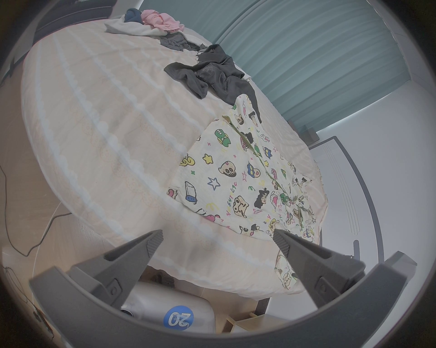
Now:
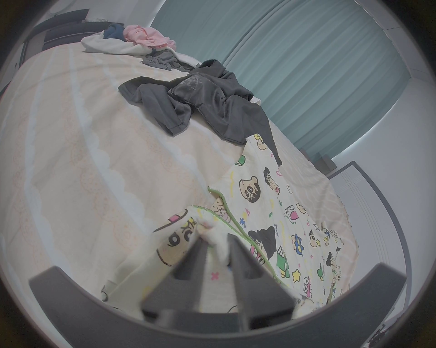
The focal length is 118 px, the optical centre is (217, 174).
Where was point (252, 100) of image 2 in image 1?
[243, 78]
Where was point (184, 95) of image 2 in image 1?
[204, 77]
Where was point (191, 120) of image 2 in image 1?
[208, 91]
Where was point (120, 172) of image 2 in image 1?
[186, 111]
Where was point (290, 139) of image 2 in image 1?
[280, 110]
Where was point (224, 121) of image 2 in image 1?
[225, 92]
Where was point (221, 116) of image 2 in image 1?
[223, 89]
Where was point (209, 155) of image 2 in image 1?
[218, 109]
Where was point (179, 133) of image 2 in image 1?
[203, 97]
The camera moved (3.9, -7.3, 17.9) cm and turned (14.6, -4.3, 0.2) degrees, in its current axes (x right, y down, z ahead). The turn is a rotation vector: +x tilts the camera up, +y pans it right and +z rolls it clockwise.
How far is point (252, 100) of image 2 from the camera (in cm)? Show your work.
Match in image 1: (243, 78)
Lens distortion: too large to triangulate
Estimated depth: about 37.2 cm
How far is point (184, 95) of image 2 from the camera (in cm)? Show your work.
Match in image 1: (204, 77)
Lens distortion: too large to triangulate
Estimated depth: about 16.6 cm
